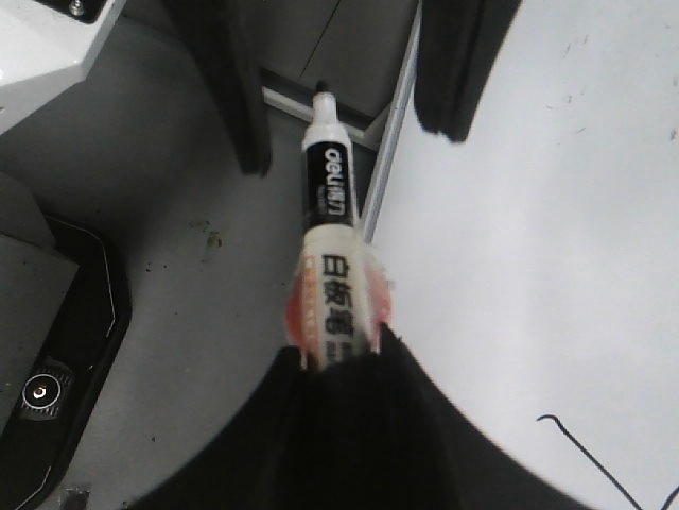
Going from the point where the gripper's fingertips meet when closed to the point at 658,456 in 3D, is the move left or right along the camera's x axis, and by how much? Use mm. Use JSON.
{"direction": "right", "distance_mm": 159}

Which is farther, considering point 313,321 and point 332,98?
point 332,98

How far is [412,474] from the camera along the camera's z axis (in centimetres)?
6.8

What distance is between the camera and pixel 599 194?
34.0 centimetres

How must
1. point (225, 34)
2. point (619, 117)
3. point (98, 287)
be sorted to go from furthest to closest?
1. point (98, 287)
2. point (619, 117)
3. point (225, 34)

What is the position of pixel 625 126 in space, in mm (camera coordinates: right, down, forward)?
(191, -76, 348)

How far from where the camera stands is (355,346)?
113mm

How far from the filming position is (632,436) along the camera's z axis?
27.5 centimetres

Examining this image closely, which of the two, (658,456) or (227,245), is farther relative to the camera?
(227,245)

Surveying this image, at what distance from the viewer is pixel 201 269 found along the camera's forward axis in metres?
1.020

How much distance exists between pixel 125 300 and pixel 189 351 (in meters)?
0.148

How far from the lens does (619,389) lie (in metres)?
0.287

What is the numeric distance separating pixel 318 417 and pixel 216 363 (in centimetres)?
95.7

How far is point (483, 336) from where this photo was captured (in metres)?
0.347

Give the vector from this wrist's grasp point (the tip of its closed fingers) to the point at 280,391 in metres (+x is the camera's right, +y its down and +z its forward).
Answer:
(-0.013, -0.006, -0.026)

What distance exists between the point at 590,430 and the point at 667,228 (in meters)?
0.124

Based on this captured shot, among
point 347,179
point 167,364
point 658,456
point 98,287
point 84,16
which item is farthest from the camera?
point 167,364

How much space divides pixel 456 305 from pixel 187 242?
2.482ft

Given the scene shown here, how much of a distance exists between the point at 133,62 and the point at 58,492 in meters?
0.806

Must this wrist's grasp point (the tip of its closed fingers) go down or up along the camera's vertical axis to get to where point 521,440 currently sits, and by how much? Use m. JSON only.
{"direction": "down", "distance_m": 0.083}

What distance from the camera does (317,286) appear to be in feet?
0.397

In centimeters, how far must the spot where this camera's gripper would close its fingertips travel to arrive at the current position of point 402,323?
27.8

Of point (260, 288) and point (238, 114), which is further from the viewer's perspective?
point (260, 288)

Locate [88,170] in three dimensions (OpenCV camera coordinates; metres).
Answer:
(-0.467, -0.136, 0.993)

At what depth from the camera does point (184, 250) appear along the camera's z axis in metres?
1.017

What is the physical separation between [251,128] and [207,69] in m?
0.017

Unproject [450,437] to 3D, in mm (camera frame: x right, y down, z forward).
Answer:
(17, 28, 77)
